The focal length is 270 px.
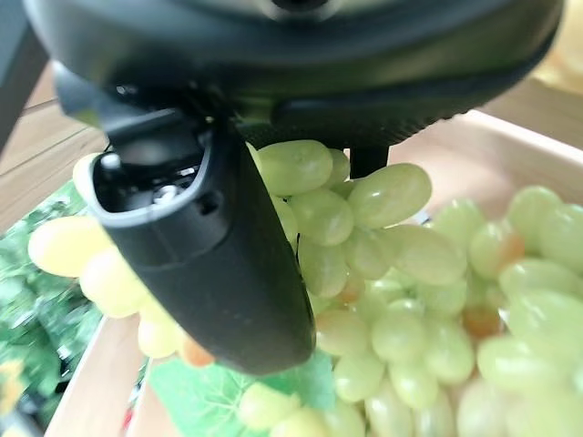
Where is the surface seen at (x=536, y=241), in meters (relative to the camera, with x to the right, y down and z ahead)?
(0.105, 0.007, 0.116)

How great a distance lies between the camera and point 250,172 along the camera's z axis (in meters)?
0.062

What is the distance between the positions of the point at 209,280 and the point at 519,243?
0.440 ft

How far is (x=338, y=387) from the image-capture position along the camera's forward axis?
121 millimetres

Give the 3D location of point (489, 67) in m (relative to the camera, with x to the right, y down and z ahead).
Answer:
(0.037, -0.030, 0.051)

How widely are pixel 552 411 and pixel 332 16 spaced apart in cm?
12.6

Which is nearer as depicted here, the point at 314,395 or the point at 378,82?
the point at 378,82

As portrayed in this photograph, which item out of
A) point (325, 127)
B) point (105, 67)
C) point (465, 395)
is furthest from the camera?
point (465, 395)

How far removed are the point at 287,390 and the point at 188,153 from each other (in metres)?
0.129

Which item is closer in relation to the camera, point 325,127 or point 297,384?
point 325,127

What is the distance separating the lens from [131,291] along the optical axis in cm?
8.5

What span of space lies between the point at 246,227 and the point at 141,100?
0.101 feet

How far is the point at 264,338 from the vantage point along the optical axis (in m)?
0.077

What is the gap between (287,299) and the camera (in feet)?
0.248

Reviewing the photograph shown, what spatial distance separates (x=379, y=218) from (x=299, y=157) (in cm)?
3.8

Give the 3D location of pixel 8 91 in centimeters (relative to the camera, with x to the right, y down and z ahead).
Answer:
(-14.6, -7.0, 14.1)

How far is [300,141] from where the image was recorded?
0.268 ft

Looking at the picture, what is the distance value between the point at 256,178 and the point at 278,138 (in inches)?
0.94

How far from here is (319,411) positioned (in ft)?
0.428

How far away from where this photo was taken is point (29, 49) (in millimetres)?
135

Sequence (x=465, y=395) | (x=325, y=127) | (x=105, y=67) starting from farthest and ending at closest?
1. (x=465, y=395)
2. (x=325, y=127)
3. (x=105, y=67)

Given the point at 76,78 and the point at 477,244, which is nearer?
the point at 76,78

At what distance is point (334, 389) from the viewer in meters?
0.125
